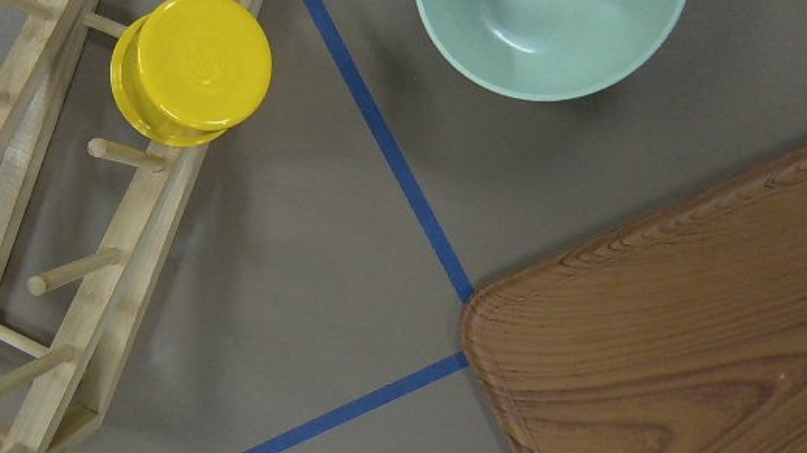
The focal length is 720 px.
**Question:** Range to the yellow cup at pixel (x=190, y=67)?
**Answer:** Around 34.8 cm.

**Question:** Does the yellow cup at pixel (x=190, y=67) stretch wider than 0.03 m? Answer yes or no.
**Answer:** yes

